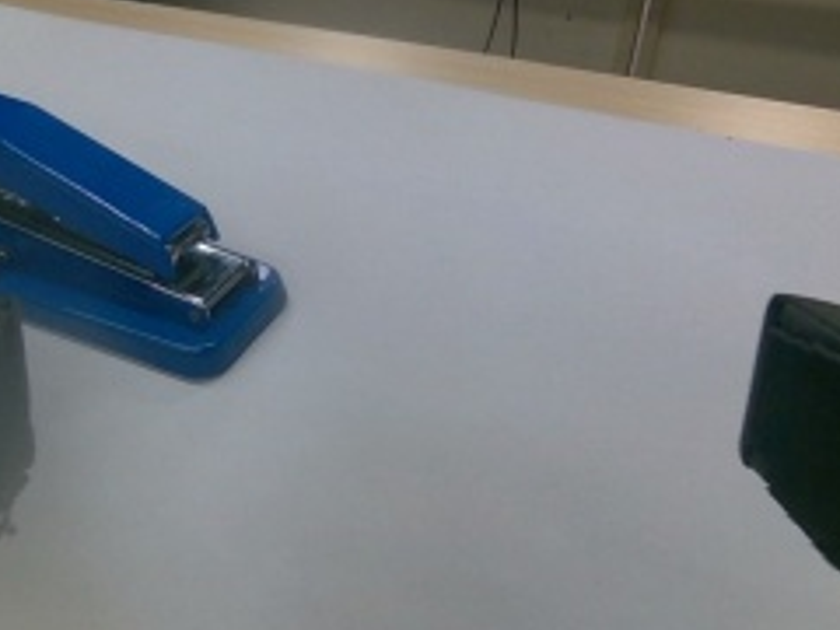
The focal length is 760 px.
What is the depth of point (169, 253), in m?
0.22
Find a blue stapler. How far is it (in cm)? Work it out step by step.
Position in the image: (64, 229)
Opposite edges: (49, 327), (113, 153)
Size in the image = sqrt((113 - 49)**2 + (327 - 153)**2) = 185 px
Real size ~ 5.8 cm
Depth = focal length * real size / size in the image = 760 * 5.8 / 185 = 23.8 cm
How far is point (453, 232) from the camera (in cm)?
27.8
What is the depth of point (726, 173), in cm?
30.6
